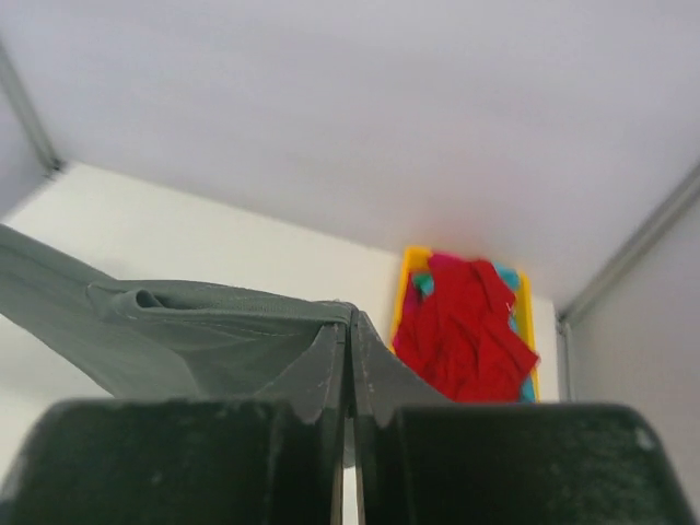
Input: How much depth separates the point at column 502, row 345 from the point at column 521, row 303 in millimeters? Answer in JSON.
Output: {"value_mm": 135}
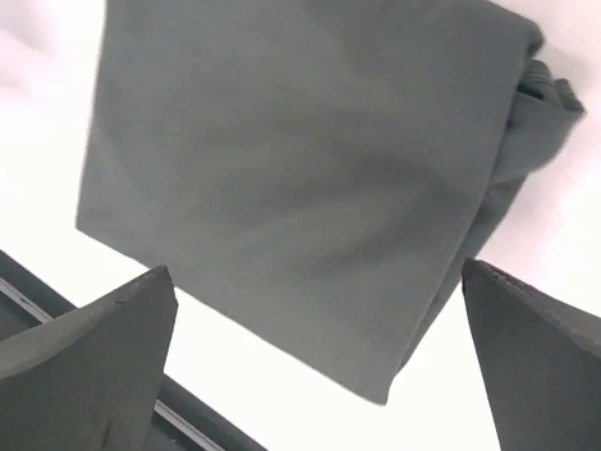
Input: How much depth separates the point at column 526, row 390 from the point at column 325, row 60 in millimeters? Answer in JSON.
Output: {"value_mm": 143}
